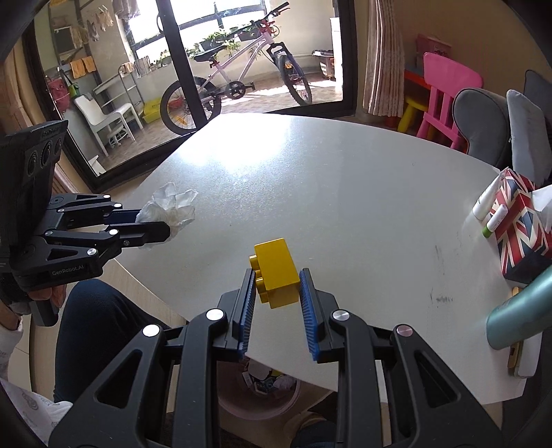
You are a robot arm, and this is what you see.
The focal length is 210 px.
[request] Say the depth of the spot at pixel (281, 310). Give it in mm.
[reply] 232 mm
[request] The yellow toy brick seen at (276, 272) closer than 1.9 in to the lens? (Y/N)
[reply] N
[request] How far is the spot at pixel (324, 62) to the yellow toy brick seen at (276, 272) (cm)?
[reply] 267.6 cm
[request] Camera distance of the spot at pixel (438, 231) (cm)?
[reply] 25.5 cm
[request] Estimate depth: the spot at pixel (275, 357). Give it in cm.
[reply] 19.8 cm
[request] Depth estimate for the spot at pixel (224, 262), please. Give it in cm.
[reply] 28.3 cm
